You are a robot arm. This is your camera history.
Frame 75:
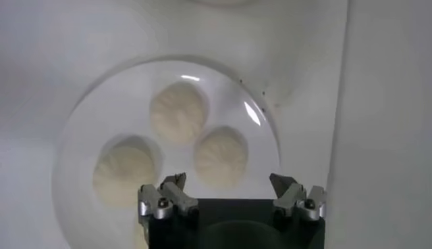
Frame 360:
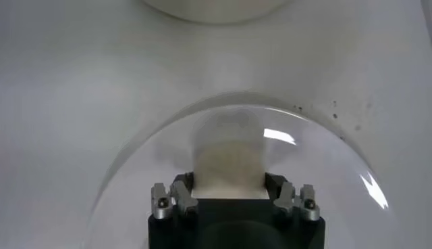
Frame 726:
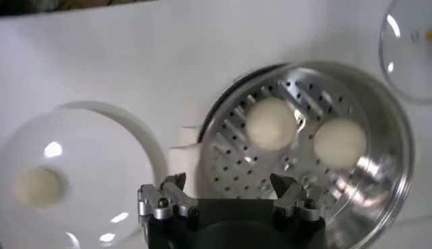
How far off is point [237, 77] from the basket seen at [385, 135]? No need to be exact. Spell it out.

Twenty-eight centimetres.

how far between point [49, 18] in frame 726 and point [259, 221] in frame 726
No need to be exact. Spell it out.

Fifty-one centimetres.

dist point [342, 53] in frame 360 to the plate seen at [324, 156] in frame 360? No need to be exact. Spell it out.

Fourteen centimetres.

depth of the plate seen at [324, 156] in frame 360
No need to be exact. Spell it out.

Twenty-four centimetres.

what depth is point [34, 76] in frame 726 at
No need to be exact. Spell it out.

Forty-three centimetres.

